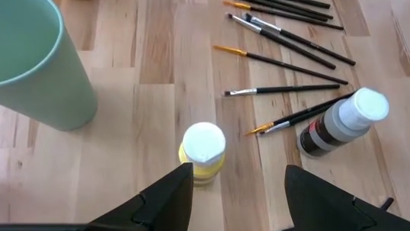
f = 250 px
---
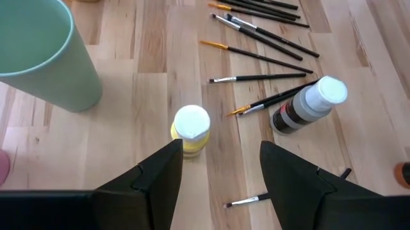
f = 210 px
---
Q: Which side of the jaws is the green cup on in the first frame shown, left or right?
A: left
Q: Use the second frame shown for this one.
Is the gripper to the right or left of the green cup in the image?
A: right
